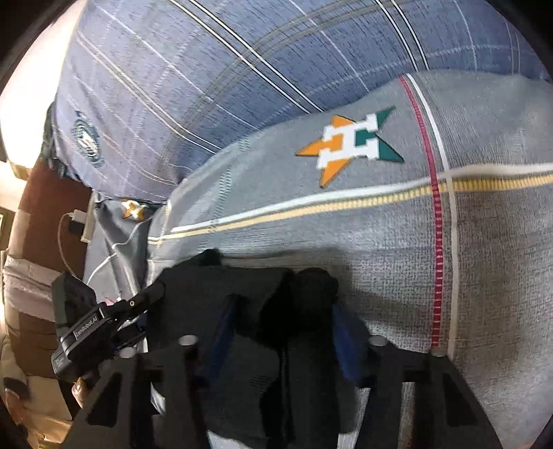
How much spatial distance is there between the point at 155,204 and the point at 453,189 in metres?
0.579

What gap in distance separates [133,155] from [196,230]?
9.31 inches

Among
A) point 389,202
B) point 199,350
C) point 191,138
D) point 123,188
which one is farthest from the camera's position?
point 123,188

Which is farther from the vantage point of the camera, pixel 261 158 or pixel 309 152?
pixel 261 158

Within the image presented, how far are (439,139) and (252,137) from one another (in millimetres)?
232

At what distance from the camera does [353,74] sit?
0.546ft

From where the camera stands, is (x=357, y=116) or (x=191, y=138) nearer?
(x=357, y=116)

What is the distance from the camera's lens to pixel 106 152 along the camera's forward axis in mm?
322

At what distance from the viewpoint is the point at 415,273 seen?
104 mm

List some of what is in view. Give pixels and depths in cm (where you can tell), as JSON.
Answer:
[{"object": "blue pillow", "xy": [208, 69], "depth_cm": 18.0}, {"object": "grey bedspread", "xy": [484, 276]}, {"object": "dark pants", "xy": [242, 363]}]

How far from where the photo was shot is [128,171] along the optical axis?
0.364 meters

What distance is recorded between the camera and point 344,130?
176mm

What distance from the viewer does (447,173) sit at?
0.326ft

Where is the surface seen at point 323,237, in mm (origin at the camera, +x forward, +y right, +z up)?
(153, 33, 4)

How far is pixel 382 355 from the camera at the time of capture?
2.61 inches

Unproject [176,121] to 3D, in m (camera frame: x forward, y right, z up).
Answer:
(0.253, -0.152, 0.179)

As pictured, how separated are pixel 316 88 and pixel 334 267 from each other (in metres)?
0.201

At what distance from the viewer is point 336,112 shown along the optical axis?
202 millimetres
